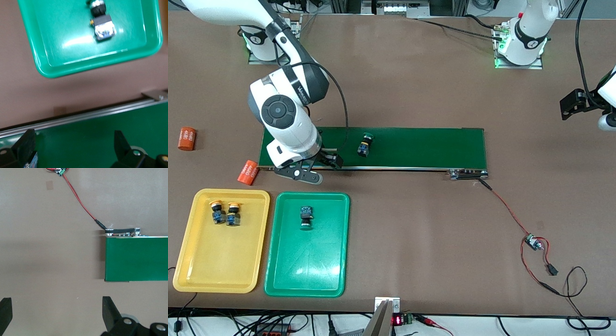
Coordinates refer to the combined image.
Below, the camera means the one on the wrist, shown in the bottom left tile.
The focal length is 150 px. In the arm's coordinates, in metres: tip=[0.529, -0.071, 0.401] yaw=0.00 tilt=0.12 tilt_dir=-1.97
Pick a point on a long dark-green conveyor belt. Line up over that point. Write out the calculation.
Long dark-green conveyor belt: at (150, 259)
Spot straight below the gripper: (70, 237)
Gap right in the picture ≈ 0.262 m
Gap up in the picture ≈ -0.062 m
Picture right, in the arm's axes = (cos(yaw), sin(yaw)) = (cos(0.00), sin(0.00)) = (1.000, 0.000)
Picture up, in the arm's axes = (-sin(yaw), cos(yaw)) = (0.000, 1.000)
Move = gap right * picture right + gap up * picture up = 0.262 * (1.000, 0.000) + (-0.062) * (0.000, 1.000) = (0.262, -0.062) m
Target = tip + move = (0.529, -0.071) + (0.262, -0.062) = (0.791, -0.133) m
Length of the move = sqrt(0.262^2 + (-0.062)^2) = 0.269 m
Already lined up (within 0.02 m)? 0.269 >= 0.02, so no
